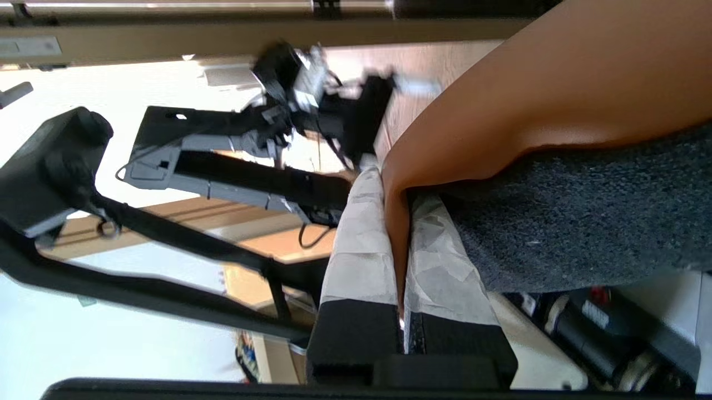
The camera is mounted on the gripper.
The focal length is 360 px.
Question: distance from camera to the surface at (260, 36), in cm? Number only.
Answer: 52.8

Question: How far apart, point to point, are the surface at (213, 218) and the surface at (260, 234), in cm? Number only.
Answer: 18.6

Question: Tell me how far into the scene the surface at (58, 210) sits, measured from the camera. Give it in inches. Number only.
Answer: 5.8

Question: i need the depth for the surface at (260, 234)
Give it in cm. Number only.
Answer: 143.9

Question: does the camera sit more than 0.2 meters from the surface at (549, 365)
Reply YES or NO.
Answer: YES

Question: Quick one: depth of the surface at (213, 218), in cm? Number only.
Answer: 135.7

